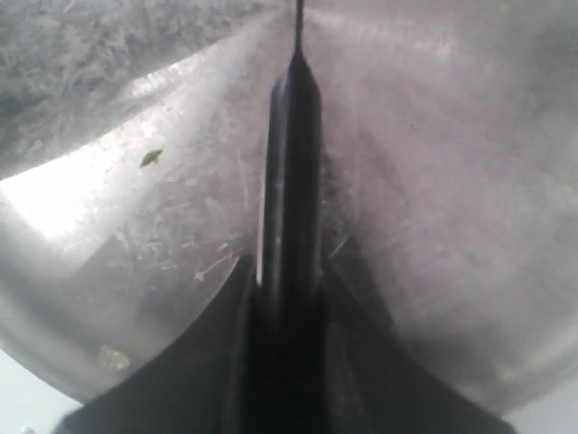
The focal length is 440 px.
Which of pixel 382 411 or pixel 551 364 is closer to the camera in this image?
pixel 382 411

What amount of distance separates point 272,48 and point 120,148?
0.06 m

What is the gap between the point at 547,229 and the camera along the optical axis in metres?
0.13

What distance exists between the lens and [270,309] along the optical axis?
104 mm

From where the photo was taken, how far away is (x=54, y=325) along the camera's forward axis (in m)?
0.14

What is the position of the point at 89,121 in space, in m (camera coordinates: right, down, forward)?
(-0.061, -0.024, 0.139)

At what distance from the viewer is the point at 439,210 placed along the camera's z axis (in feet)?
0.44

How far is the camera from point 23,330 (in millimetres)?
141

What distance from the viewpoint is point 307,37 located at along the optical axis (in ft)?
0.43

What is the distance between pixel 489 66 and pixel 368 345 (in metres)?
0.09

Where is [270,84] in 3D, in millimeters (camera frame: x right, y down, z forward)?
(-5, -35, 134)

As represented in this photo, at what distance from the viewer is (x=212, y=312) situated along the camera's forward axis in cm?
9.2

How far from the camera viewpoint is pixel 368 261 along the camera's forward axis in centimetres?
13.6

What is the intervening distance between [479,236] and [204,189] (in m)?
0.08

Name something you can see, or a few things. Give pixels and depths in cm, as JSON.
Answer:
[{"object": "knife", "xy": [295, 173], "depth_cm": 11.4}]

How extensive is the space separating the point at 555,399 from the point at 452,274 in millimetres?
51

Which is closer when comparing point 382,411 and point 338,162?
point 382,411

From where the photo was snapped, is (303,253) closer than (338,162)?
Yes
